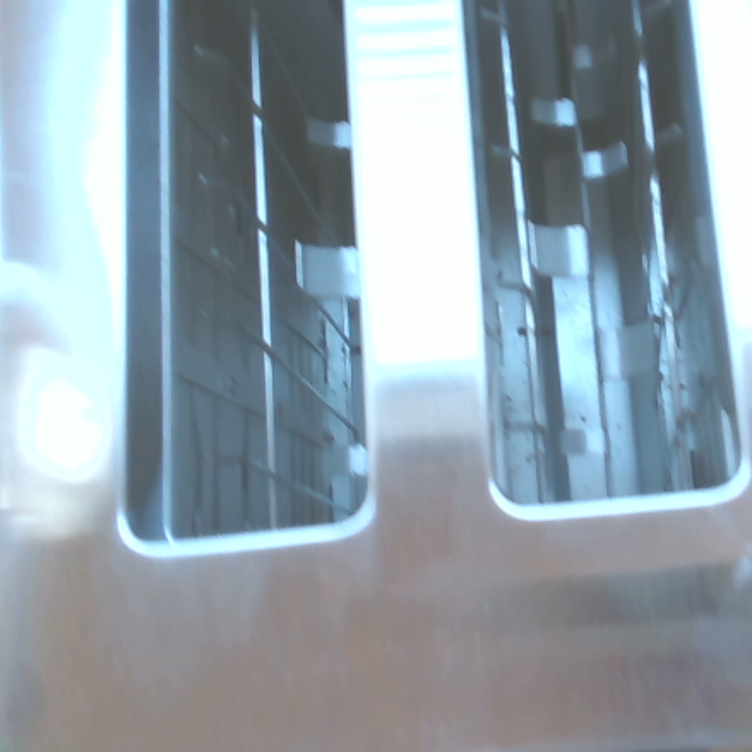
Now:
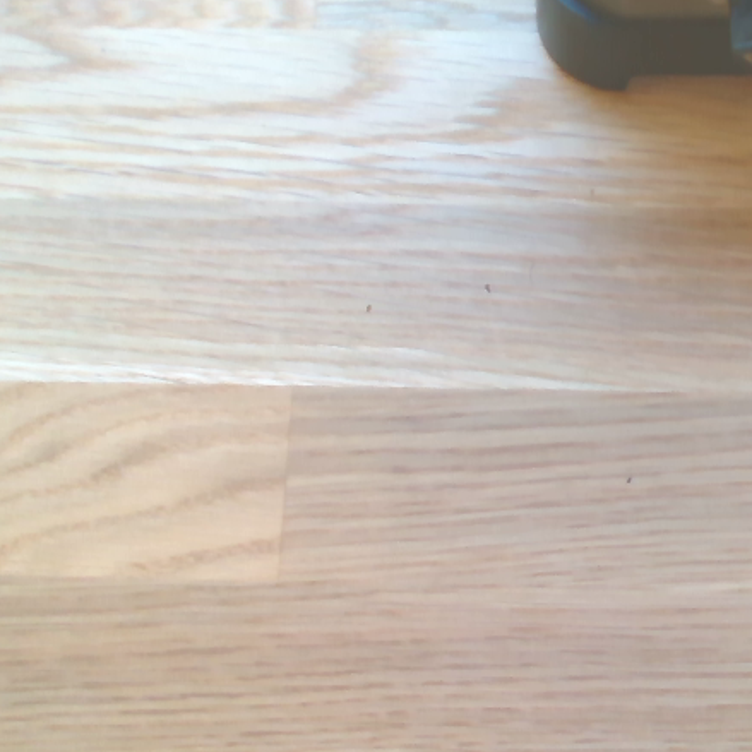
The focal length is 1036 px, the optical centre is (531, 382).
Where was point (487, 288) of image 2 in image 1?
out of view
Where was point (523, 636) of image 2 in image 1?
out of view
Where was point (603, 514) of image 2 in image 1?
out of view
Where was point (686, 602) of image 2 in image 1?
out of view
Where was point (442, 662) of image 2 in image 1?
out of view
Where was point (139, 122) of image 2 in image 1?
out of view
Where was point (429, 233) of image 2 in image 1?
out of view
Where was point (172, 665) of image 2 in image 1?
out of view
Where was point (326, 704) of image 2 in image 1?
out of view
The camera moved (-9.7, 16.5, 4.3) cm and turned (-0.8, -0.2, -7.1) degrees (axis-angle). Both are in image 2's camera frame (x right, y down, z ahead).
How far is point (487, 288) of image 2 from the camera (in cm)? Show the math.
Same point in image 1: out of view, so can't triangulate
Depth ≈ 27.8 cm
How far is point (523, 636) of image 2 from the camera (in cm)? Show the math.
Same point in image 1: out of view, so can't triangulate
Depth ≈ 26.3 cm
